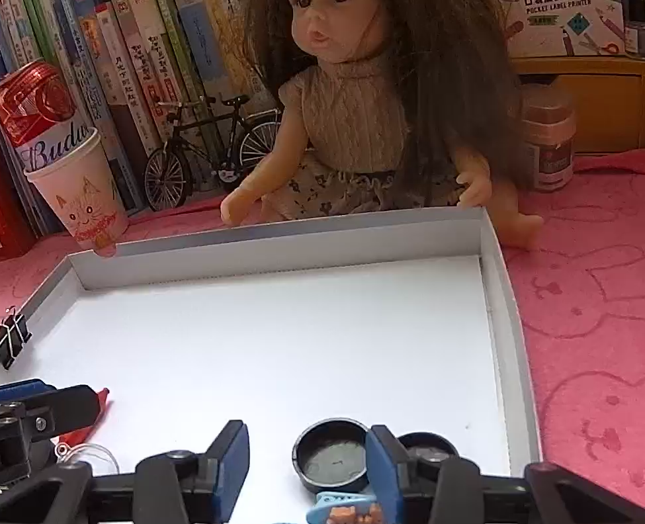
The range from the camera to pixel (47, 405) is 0.16 metres.
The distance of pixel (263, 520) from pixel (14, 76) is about 0.38 metres.
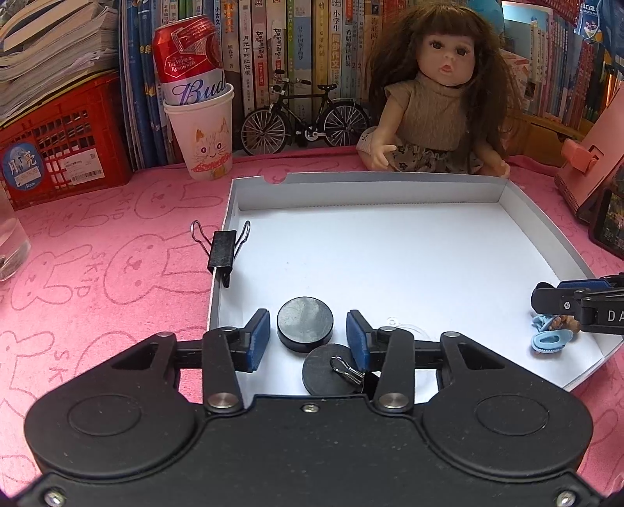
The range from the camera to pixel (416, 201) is 0.28 metres.
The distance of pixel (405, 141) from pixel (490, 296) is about 0.21 metres.
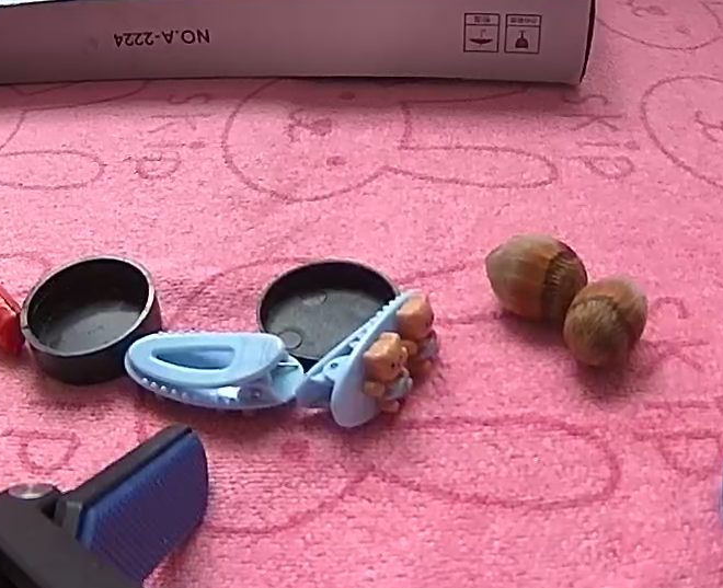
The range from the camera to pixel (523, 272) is 0.18 metres.
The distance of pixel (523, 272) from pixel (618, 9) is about 0.21 metres.
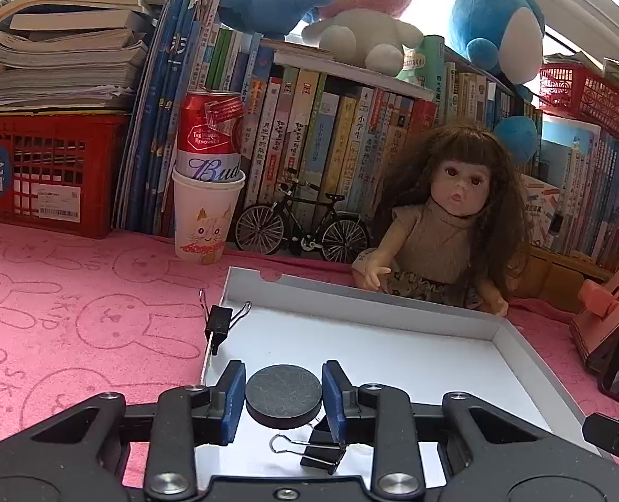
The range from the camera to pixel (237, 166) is 0.39 metres.
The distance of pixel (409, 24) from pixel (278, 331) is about 0.44 metres.
